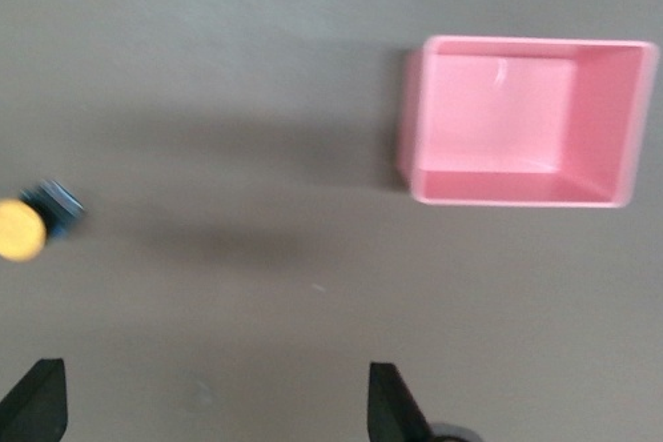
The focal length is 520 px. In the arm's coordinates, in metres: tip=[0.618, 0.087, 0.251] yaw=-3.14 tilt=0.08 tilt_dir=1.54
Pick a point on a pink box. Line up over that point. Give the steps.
Pink box: pixel (527, 120)
Where the gripper would land: (240, 200)
Offset right in the image ≈ 0.228 m
Offset up in the image ≈ 0.062 m
Image right, in the arm's axes = (cos(yaw), sin(yaw)) = (cos(-3.14), sin(-3.14)) = (-1.000, -0.002)
Image up, in the arm's axes = (-sin(yaw), cos(yaw)) = (0.002, -1.000)
Move = offset right × image right + offset up × image up = 0.228 × (-1.000, -0.002) + 0.062 × (0.002, -1.000) = (-0.228, -0.062) m
New position = tip + move = (0.618, 0.087) + (-0.228, -0.062) = (0.390, 0.025) m
Distance to move = √((-0.228)² + (-0.062)²) = 0.236 m
Lined up already (within 0.02 m)? 0.236 ≥ 0.02, so no
